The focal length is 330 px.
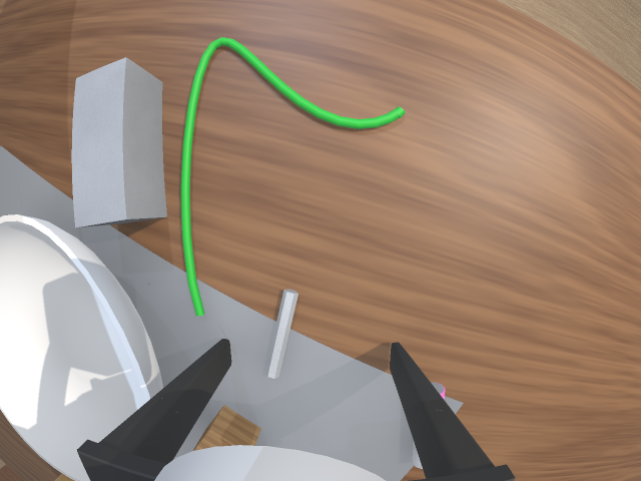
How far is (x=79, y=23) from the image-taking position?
140 millimetres

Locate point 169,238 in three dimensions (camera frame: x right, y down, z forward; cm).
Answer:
(-7.4, -0.1, 14.8)

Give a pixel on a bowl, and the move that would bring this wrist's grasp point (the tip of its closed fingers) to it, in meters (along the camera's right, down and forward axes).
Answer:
[66, 344], offset (-0.155, 0.012, 0.010)

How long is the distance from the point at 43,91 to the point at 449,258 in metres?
0.266

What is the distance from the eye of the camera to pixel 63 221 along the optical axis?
15.1 cm

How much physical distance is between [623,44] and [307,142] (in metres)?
1.679

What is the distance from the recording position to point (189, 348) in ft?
0.500

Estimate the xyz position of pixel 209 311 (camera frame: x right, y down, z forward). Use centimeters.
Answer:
(-5.4, 3.4, 15.0)

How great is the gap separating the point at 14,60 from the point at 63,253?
17.7cm

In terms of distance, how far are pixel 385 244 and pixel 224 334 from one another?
0.088 m

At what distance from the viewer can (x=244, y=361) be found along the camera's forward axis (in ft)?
0.497

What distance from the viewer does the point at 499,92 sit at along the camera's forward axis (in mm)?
133

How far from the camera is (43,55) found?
5.62 inches

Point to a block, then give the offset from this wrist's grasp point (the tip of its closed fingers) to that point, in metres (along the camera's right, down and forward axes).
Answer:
(228,431), offset (-0.040, 0.041, -0.007)

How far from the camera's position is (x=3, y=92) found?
0.147 m

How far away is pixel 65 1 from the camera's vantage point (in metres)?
0.138
